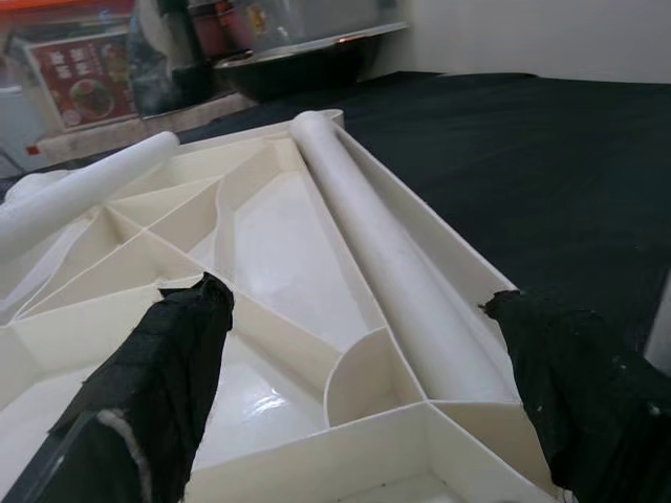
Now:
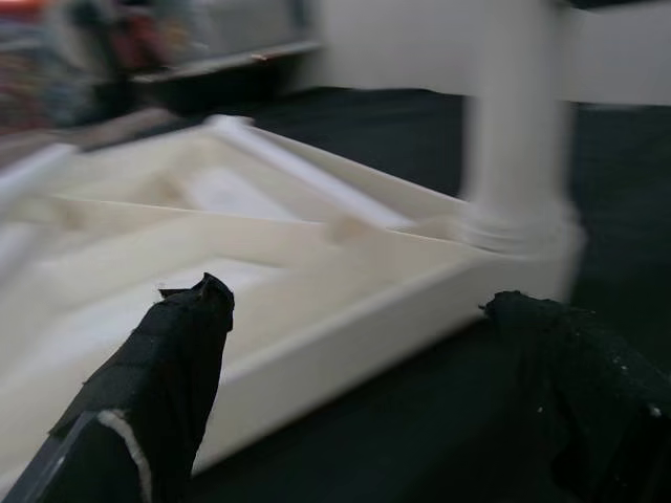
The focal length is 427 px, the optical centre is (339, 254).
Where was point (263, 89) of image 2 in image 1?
[345, 74]
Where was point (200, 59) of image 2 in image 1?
[282, 44]
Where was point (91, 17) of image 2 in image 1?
[178, 3]
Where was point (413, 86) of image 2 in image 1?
[510, 70]
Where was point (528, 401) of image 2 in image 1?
on the gripper
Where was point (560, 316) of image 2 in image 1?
on the gripper
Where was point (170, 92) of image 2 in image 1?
[251, 78]
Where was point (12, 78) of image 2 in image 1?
[105, 66]
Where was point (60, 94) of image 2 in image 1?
[146, 81]
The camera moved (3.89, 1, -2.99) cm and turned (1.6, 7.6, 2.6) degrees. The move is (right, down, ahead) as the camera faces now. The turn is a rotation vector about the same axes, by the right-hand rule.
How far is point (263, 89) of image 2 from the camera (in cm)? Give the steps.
Match in image 1: (345, 74)
Lens distortion: small
Without the rotation = (345, 74) rotated by (-1.6, -7.6, -2.6) degrees = (280, 88)
Disparity in x = 280 - 263 = 17 px
Pixels from centre = 280 - 339 = -59 px
Depth = (focal length * move right - pixels from centre * move ahead) / disparity = (427 * 3.89 - (-59) * (-2.99)) / 17 = (1661.03 - 176.41) / 17 = 1484.62 / 17 = 87.3 cm
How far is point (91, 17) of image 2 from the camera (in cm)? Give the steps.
Match in image 1: (178, 3)
Lens distortion: small
Without the rotation = (178, 3) rotated by (-1.6, -7.6, -2.6) degrees = (101, 13)
Disparity in x = 101 - 91 = 10 px
Pixels from centre = 101 - 339 = -238 px
Depth = (focal length * move right - pixels from centre * move ahead) / disparity = (427 * 3.89 - (-238) * (-2.99)) / 10 = (1661.03 - 711.62) / 10 = 949.41 / 10 = 94.9 cm
